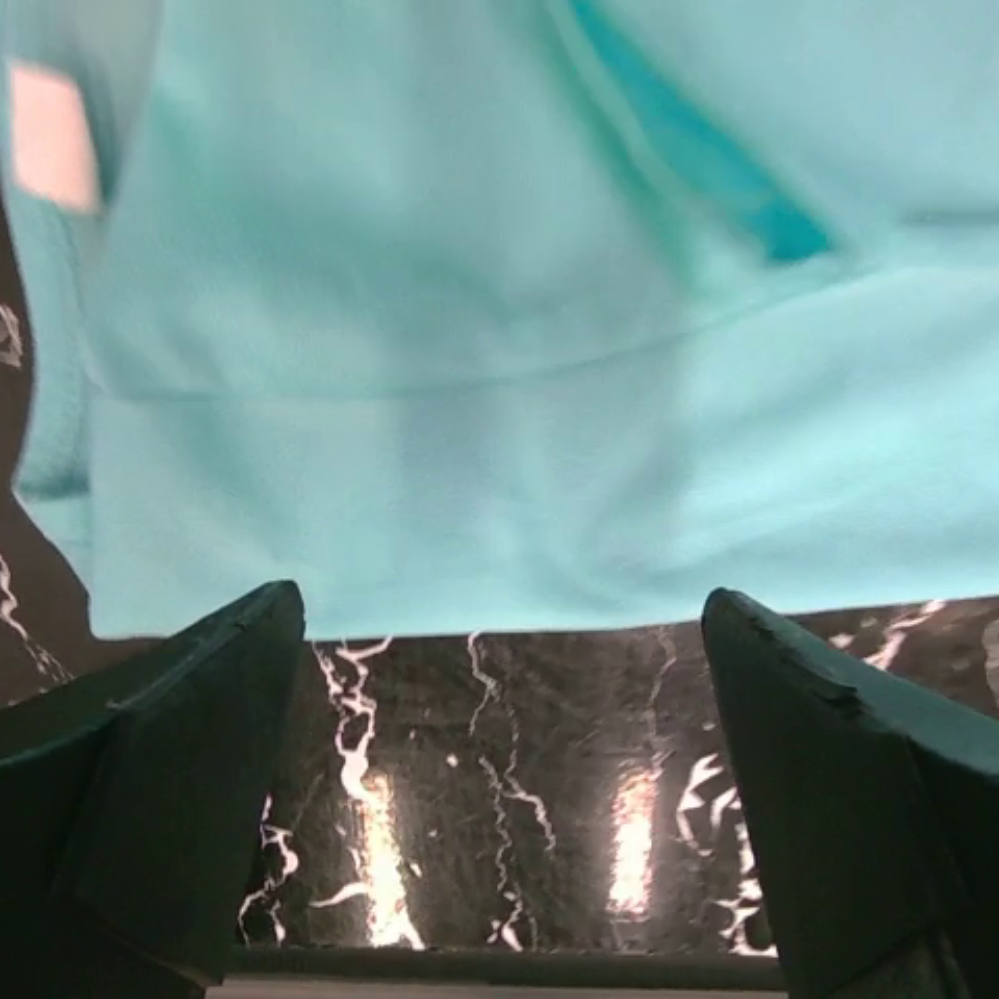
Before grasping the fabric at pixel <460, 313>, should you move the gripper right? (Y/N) N
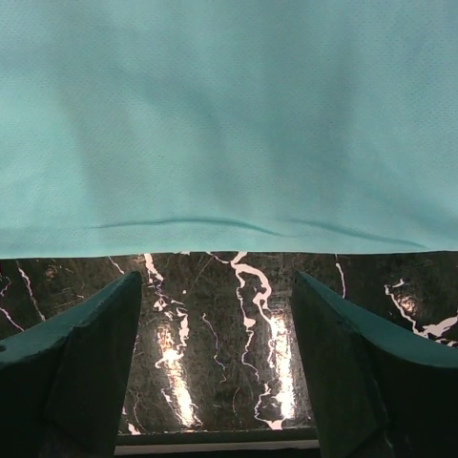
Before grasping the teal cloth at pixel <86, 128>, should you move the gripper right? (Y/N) N
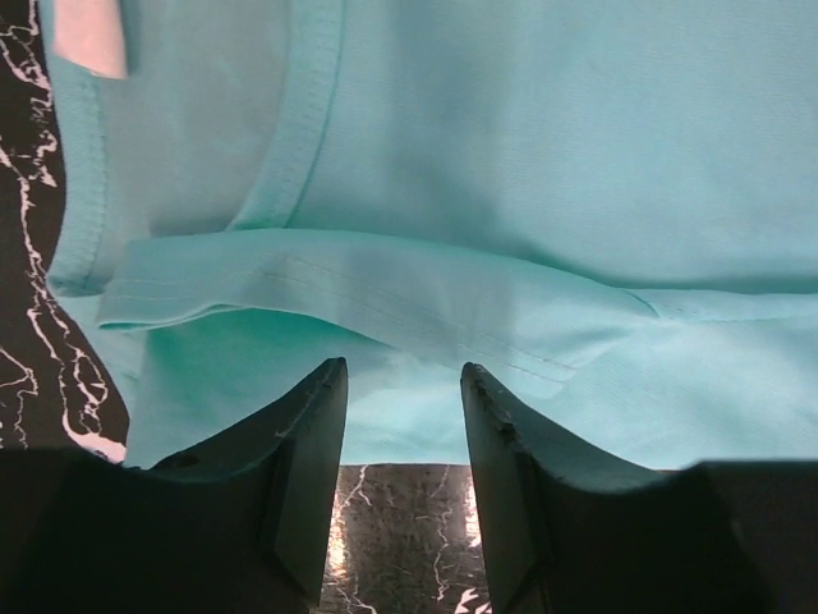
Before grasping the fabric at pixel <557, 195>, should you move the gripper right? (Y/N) Y
